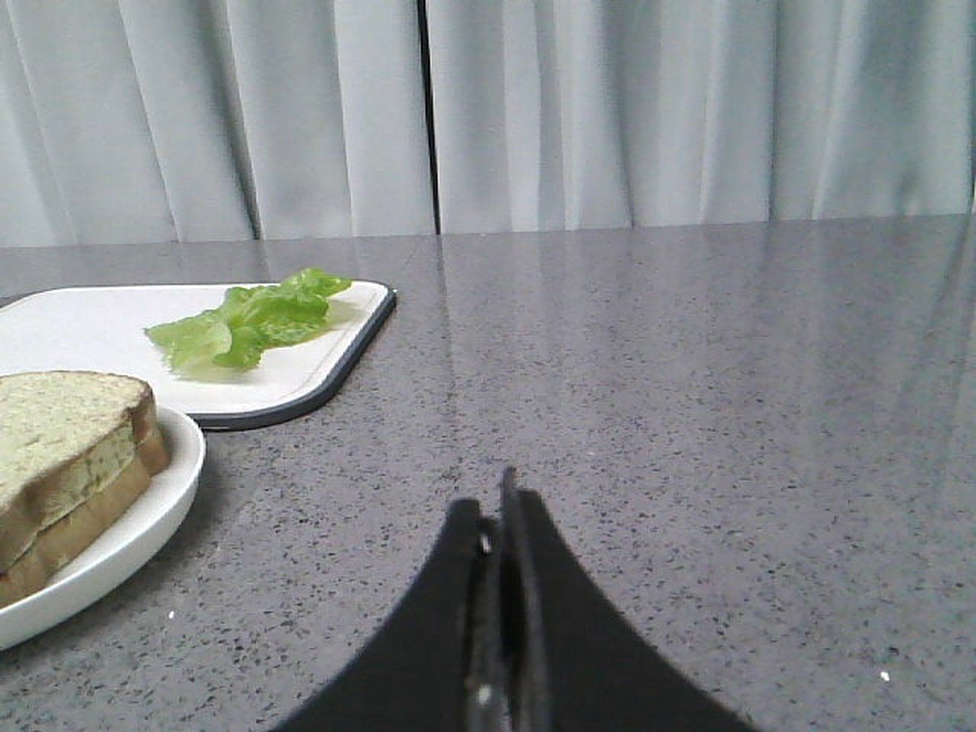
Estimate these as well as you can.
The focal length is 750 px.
Turning the photo upside down by flipping it top to bottom, on which side would the bread at (83,446) appear, left or right?
left
After applying np.flipud to the image, which would appear higher, the lettuce at (260,319) or the bread at (83,446)?
the bread
Rotate this image 180 degrees: would the bread at (83,446) then appear lower than the lettuce at (260,319)?
no
Which image half, left or right, should the arm drop a lid in so it is on the other side from the lettuce at (260,319)?
right
If the image were rotated 180 degrees, which side would the bread at (83,446) be on, left or right?
right
